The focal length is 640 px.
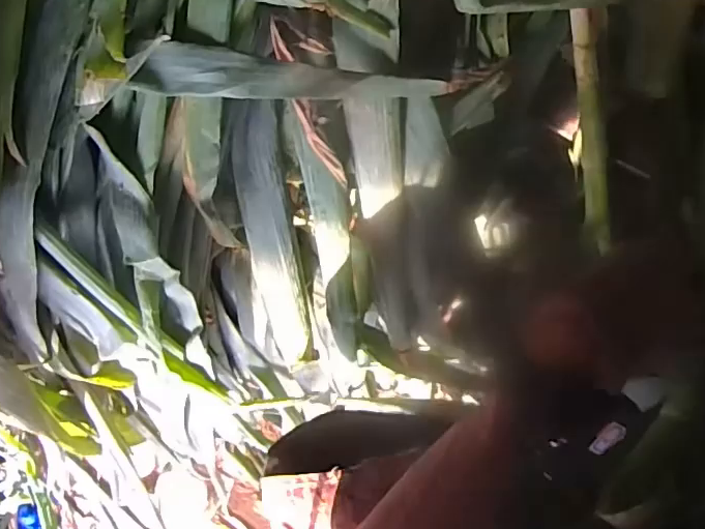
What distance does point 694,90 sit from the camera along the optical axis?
45.8 centimetres

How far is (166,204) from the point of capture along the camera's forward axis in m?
0.422

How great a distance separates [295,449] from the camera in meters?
0.425

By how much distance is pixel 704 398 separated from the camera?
0.358 m

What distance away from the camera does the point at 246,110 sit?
17.77 inches

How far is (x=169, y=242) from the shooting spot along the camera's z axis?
1.421 feet

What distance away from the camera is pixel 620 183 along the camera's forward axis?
19.42 inches

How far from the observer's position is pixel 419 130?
465 millimetres

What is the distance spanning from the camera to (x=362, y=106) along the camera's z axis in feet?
1.437

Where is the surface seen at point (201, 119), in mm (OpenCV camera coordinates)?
(-102, -87, 397)
